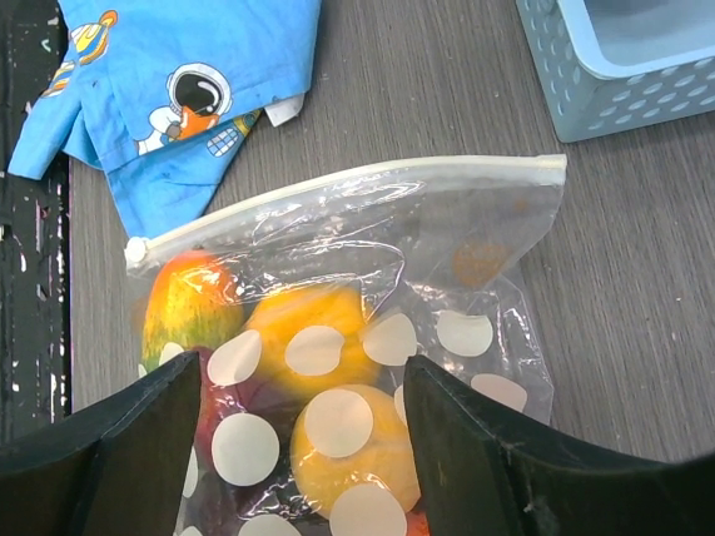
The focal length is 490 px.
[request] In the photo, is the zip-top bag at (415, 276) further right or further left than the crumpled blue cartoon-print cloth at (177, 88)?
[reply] right
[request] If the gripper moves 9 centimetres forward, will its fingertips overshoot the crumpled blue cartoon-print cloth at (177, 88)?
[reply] no
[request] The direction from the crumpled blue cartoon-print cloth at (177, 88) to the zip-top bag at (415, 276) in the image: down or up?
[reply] down
